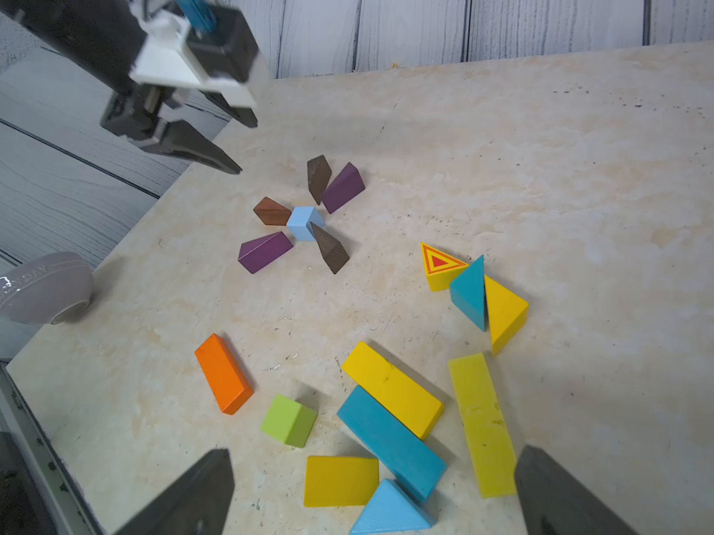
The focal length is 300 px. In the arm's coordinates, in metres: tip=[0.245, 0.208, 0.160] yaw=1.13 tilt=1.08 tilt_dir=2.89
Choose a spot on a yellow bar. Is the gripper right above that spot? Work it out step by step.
Yellow bar: at (392, 389)
Spot straight below the gripper: (442, 478)
Gap right in the image ≈ -0.033 m
Gap up in the image ≈ 0.056 m
Image right, in the arm's axes = (cos(yaw), sin(yaw)) = (cos(1.13), sin(1.13)) = (0.427, 0.904)
Image up, in the arm's axes = (-sin(yaw), cos(yaw)) = (-0.904, 0.427)
Move = gap right × image right + gap up × image up = -0.033 × (0.427, 0.904) + 0.056 × (-0.904, 0.427) = (-0.065, -0.006) m
New position = tip + move = (0.245, 0.208) + (-0.065, -0.006) = (0.180, 0.202) m
Length of the move = √((-0.065)² + (-0.006)²) = 0.065 m
Lined up (within 0.02 m)? 0.065 ≥ 0.02, so no
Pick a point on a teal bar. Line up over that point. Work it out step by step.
Teal bar: at (390, 447)
Spot straight below the gripper: (442, 478)
Gap right in the image ≈ -0.037 m
Gap up in the image ≈ 0.018 m
Image right, in the arm's axes = (cos(yaw), sin(yaw)) = (cos(1.13), sin(1.13)) = (0.427, 0.904)
Image up, in the arm's axes = (-sin(yaw), cos(yaw)) = (-0.904, 0.427)
Move = gap right × image right + gap up × image up = -0.037 × (0.427, 0.904) + 0.018 × (-0.904, 0.427) = (-0.032, -0.026) m
New position = tip + move = (0.245, 0.208) + (-0.032, -0.026) = (0.213, 0.182) m
Length of the move = √((-0.032)² + (-0.026)²) = 0.041 m
Lined up already (within 0.02 m)? 0.041 ≥ 0.02, so no
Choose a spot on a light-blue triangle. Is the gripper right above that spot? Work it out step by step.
Light-blue triangle: at (390, 512)
Spot straight below the gripper: (442, 478)
Gap right in the image ≈ -0.034 m
Gap up in the image ≈ -0.018 m
Image right, in the arm's axes = (cos(yaw), sin(yaw)) = (cos(1.13), sin(1.13)) = (0.427, 0.904)
Image up, in the arm's axes = (-sin(yaw), cos(yaw)) = (-0.904, 0.427)
Move = gap right × image right + gap up × image up = -0.034 × (0.427, 0.904) + (-0.018) × (-0.904, 0.427) = (0.002, -0.038) m
New position = tip + move = (0.245, 0.208) + (0.002, -0.038) = (0.247, 0.170) m
Length of the move = √(0.002² + (-0.038)²) = 0.038 m
Lined up (within 0.02 m)? 0.038 ≥ 0.02, so no
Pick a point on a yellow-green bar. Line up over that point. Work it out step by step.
Yellow-green bar: at (482, 423)
Spot straight below the gripper: (442, 478)
Gap right in the image ≈ 0.031 m
Gap up in the image ≈ 0.030 m
Image right, in the arm's axes = (cos(yaw), sin(yaw)) = (cos(1.13), sin(1.13)) = (0.427, 0.904)
Image up, in the arm's axes = (-sin(yaw), cos(yaw)) = (-0.904, 0.427)
Move = gap right × image right + gap up × image up = 0.031 × (0.427, 0.904) + 0.030 × (-0.904, 0.427) = (-0.014, 0.041) m
New position = tip + move = (0.245, 0.208) + (-0.014, 0.041) = (0.231, 0.249) m
Length of the move = √((-0.014)² + 0.041²) = 0.043 m
Lined up already (within 0.02 m)? 0.043 ≥ 0.02, so no
